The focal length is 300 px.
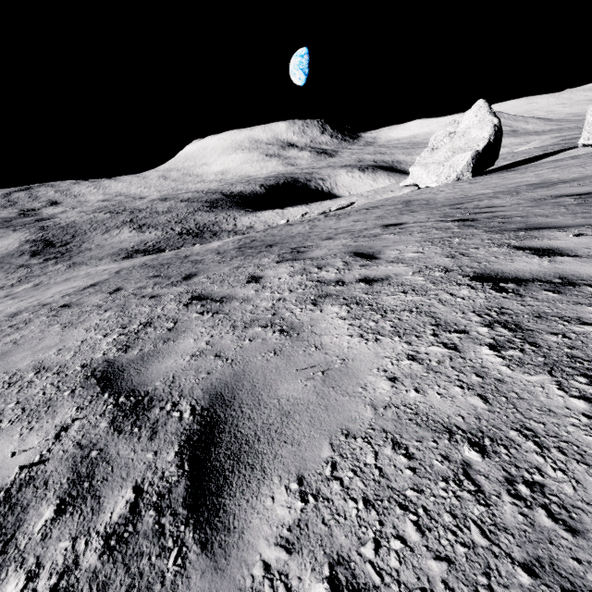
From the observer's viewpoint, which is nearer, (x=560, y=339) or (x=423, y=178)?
(x=560, y=339)

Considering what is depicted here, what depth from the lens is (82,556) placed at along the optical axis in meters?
1.31

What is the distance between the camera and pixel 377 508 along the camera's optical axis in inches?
48.9

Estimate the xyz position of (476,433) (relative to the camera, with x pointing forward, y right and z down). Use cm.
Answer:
(148, 90, 69)

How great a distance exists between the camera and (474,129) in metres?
23.6

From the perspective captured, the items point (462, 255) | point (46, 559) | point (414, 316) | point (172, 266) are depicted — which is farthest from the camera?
point (172, 266)

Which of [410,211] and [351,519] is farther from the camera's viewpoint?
[410,211]

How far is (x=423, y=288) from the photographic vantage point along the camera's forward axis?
320 centimetres

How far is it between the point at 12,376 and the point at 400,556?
13.7 ft

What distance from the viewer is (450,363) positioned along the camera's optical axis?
6.54ft

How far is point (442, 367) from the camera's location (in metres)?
1.97

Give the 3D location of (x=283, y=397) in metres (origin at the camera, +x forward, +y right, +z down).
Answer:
(2.04, -0.09, 0.70)

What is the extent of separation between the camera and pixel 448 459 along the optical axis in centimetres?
138

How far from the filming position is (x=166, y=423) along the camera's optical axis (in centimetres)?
202

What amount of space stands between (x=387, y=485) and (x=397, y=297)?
2112 millimetres

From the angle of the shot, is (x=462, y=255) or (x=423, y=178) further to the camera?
(x=423, y=178)

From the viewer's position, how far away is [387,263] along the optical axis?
4.32m

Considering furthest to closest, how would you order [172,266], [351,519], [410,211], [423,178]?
1. [423,178]
2. [410,211]
3. [172,266]
4. [351,519]

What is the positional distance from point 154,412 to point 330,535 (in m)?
1.53

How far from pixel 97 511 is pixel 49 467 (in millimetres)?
647

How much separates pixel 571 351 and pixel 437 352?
0.78m

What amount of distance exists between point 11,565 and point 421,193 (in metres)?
22.2

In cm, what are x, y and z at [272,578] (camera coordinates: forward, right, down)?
(109, -9, 104)
